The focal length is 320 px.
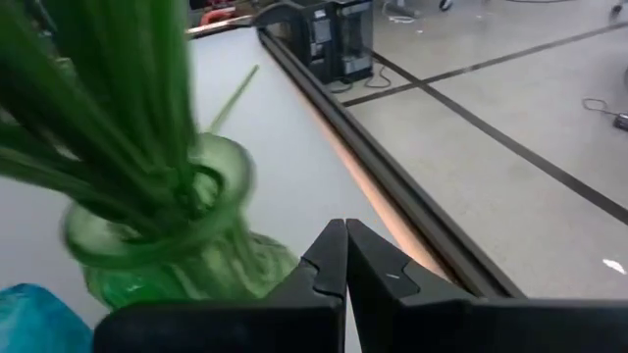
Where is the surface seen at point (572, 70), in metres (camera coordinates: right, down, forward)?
(1.644, -0.689, 2.011)

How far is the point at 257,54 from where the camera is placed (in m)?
0.534

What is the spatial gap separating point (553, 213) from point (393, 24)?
233.6 cm

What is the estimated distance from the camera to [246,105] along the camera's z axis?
40.6cm

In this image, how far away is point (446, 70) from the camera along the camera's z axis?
2.162 meters

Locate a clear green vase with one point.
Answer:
[172, 240]

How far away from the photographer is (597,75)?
1921 millimetres

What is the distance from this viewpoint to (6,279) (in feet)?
0.782

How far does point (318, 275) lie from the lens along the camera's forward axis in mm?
67

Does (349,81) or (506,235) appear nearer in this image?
(506,235)

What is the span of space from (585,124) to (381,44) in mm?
1548

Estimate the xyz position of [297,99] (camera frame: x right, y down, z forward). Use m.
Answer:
(-0.023, -0.101, 0.409)

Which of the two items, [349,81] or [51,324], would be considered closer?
[51,324]

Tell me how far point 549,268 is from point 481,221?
25.8 centimetres

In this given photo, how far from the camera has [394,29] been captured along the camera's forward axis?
2.832 meters

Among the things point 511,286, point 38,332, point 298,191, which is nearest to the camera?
point 38,332

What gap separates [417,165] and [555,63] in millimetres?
1464

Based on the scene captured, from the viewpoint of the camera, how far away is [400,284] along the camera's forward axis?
0.064m
